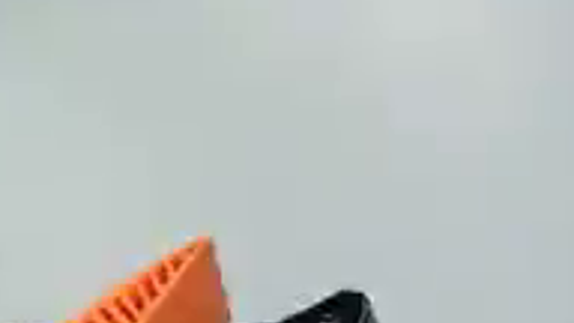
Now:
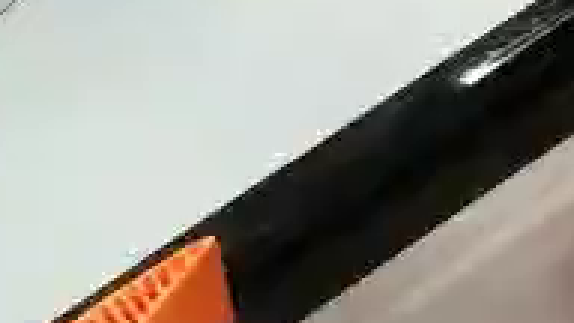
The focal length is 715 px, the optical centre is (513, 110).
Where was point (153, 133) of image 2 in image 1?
[20, 105]
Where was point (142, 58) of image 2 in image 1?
[39, 30]
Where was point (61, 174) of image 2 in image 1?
out of view
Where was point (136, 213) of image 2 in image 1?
out of view
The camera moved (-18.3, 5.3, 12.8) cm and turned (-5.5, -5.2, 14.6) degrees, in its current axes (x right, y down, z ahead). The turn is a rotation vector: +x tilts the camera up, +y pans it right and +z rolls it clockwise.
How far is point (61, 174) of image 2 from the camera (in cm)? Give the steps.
Same point in image 1: out of view, so can't triangulate
Depth ≈ 203.2 cm
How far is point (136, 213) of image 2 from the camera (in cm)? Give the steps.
Same point in image 1: out of view, so can't triangulate
Depth ≈ 175.5 cm
